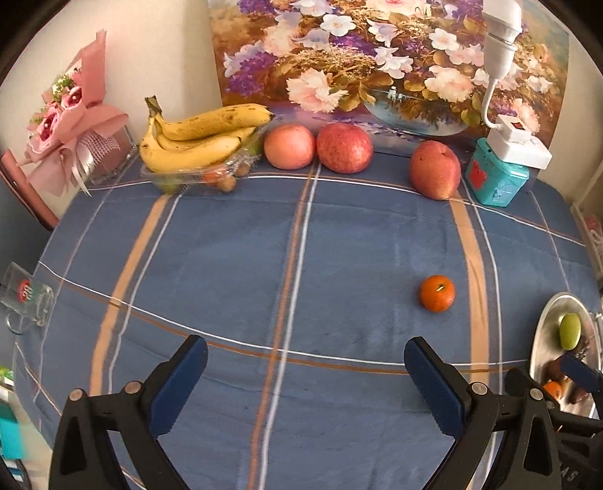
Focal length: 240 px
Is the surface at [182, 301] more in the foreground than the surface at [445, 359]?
no
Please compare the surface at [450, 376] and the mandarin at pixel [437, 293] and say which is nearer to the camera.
the surface at [450, 376]
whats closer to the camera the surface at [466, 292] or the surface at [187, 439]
the surface at [187, 439]
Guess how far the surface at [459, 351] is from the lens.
18.4 cm
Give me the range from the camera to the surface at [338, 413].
16.8 cm
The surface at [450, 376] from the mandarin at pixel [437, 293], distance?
14.8 cm
